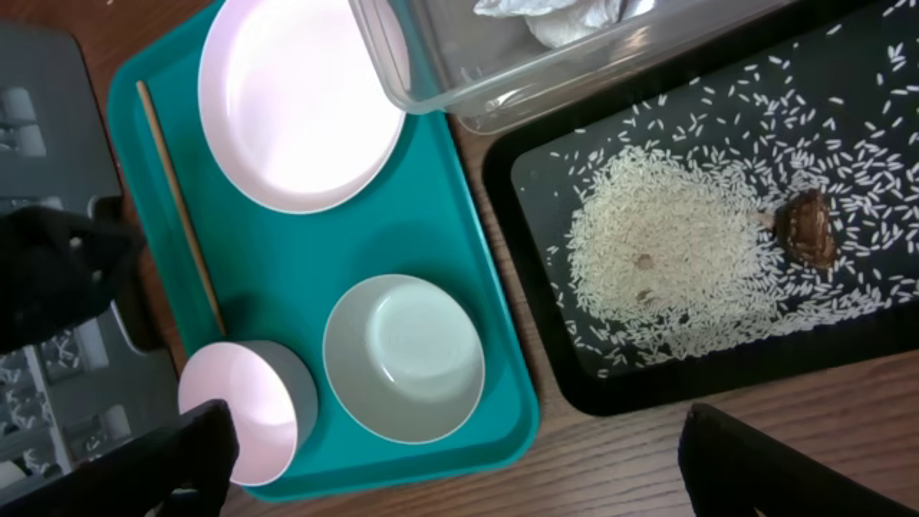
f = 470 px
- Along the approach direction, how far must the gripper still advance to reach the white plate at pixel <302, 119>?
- 30.6 cm
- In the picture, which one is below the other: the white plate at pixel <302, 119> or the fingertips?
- The fingertips
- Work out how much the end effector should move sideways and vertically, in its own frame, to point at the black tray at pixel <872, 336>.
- 23.8 cm right, then 8.0 cm down
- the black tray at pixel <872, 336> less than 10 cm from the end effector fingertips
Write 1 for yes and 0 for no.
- 0
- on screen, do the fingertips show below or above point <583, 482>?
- Above
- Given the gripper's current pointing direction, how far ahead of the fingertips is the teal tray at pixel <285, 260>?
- 28.5 cm
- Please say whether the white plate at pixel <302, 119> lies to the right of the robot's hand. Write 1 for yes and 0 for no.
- 0
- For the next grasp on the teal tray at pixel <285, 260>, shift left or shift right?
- Left
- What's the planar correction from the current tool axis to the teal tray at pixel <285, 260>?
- 14.7 cm left, then 9.6 cm down
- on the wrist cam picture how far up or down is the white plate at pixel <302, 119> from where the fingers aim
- 1.7 cm up
